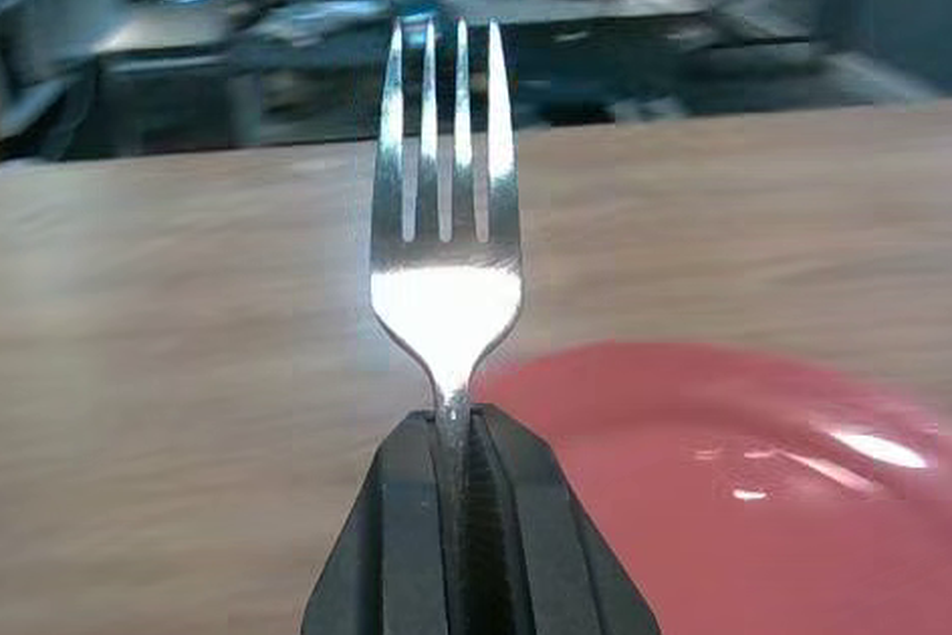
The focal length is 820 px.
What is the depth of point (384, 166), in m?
0.148
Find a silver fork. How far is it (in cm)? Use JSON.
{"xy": [444, 289], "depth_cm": 12.5}
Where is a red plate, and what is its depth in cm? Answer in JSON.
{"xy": [803, 521], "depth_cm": 25.2}
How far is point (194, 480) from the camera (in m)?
0.291
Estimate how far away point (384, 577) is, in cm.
7.5
